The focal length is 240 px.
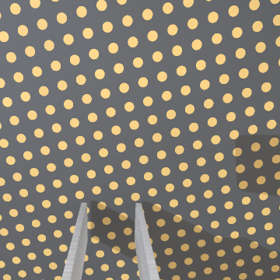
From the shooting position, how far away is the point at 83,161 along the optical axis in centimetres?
13.0

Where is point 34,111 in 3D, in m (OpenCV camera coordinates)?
(-0.057, -0.015, 0.121)

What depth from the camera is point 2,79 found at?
0.12 meters

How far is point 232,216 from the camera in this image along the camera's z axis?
148 mm

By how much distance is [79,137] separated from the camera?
0.415 feet

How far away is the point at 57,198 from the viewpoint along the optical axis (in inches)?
5.22

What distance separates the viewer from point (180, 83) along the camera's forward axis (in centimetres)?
12.7

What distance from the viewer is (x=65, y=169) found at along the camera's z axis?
129 millimetres

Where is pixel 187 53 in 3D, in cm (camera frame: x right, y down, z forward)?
(2.3, -4.4, 12.4)

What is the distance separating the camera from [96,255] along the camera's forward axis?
0.14 m

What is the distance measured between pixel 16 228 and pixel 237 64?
6.06 inches

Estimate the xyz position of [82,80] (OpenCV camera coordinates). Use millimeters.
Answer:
(-30, -31, 120)

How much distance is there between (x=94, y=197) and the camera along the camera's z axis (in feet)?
0.44
